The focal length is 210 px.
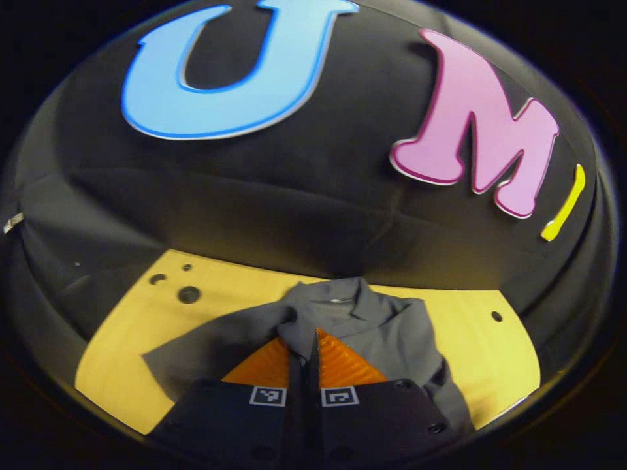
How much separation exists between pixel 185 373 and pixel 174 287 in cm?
23.1

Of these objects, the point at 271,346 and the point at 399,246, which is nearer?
the point at 271,346

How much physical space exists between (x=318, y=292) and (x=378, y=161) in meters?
0.315

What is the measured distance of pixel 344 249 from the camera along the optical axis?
0.379m

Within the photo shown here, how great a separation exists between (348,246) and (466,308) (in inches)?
16.95

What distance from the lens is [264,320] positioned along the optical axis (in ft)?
1.146

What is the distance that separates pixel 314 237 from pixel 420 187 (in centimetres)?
19.8

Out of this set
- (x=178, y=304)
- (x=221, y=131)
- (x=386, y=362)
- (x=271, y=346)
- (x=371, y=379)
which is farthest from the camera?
(x=178, y=304)

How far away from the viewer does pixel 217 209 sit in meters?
0.320

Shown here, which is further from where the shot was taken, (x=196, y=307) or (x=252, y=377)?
(x=196, y=307)

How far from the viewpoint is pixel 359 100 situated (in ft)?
0.617

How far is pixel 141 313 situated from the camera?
0.939 ft

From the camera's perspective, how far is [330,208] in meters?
0.305

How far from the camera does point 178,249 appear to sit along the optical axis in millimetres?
443

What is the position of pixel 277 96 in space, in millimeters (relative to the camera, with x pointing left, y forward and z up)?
(39, 187, 180)

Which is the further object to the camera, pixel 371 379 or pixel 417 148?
pixel 417 148

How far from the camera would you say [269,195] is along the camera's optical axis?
0.294 m

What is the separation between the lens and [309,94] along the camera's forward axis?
186mm

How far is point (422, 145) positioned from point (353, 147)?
0.090 m

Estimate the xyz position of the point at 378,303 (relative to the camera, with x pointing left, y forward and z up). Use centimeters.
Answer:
(-14.1, 41.1, -16.7)

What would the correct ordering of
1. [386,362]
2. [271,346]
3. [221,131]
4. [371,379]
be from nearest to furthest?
[371,379]
[271,346]
[221,131]
[386,362]

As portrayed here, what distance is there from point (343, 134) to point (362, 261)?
0.274 meters

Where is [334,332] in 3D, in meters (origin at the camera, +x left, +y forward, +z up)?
(-0.040, 0.352, -0.207)
